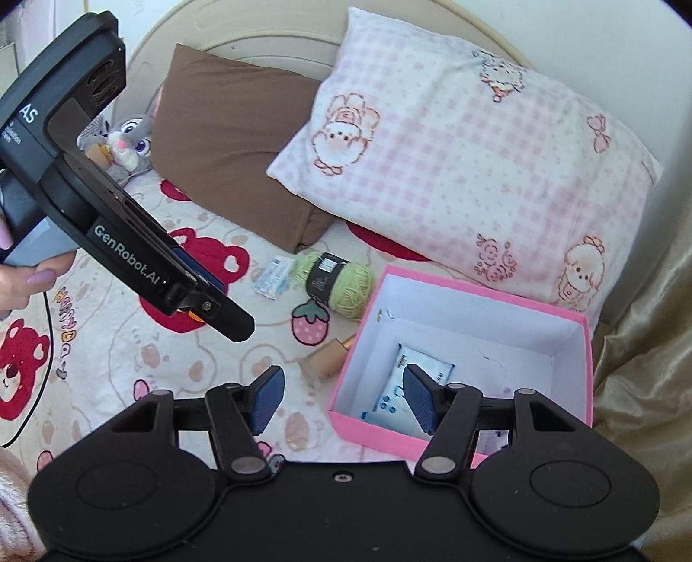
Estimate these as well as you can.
Determine the additional camera distance of pixel (262, 290) over pixel (471, 311). Give it in centimetres. Leave out the unit.
=> 10.8
How far is pixel (347, 212) from me, looking through this camera? Give it in centimetres. Leave out the unit.
=> 52.9
Depth reading at pixel (513, 377)? Give it in centimetres. Leave out the unit.
=> 40.3
Guess how far pixel (91, 186) is from the lens. Give it in centimetres. Leave out the unit.
=> 8.7
